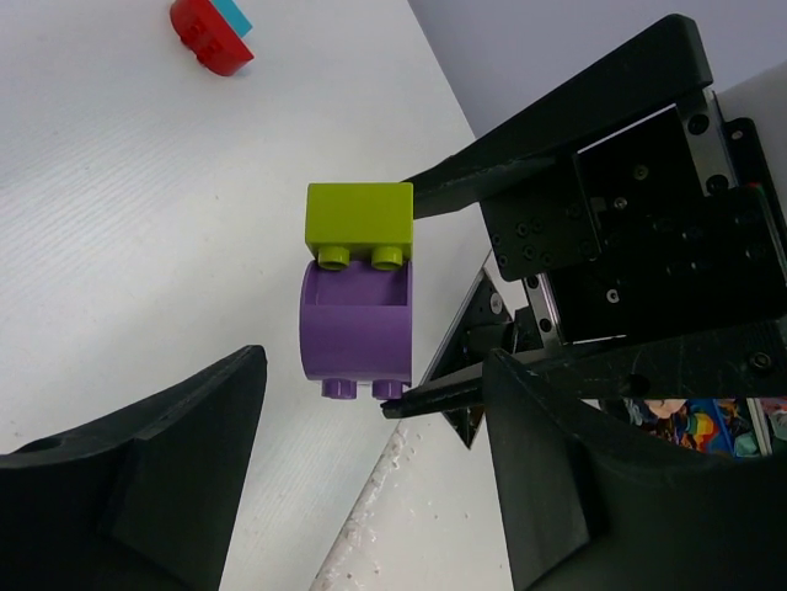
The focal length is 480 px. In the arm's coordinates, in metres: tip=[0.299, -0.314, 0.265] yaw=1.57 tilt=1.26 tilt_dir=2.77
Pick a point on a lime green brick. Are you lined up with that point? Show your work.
Lime green brick: pixel (362, 221)
Spot straight below the gripper: (103, 379)
Gap right in the picture ≈ -0.016 m (measured parallel to the ground, though from here the point appears right of the landing spot)
Gap up in the picture ≈ 0.037 m
Picture right, in the arm's axes = (cos(yaw), sin(yaw)) = (cos(1.57), sin(1.57)) = (0.001, 1.000)
Picture up, in the arm's axes = (-sin(yaw), cos(yaw)) = (-1.000, 0.001)
Move = gap right · picture right + gap up · picture up = -0.016 · (0.001, 1.000) + 0.037 · (-1.000, 0.001) = (-0.037, -0.016) m
Goal = tip + move = (0.299, -0.314) + (-0.037, -0.016) = (0.262, -0.330) m
Length of the move = √((-0.037)² + (-0.016)²) = 0.040 m
Lined up (within 0.02 m)? 0.040 ≥ 0.02, so no
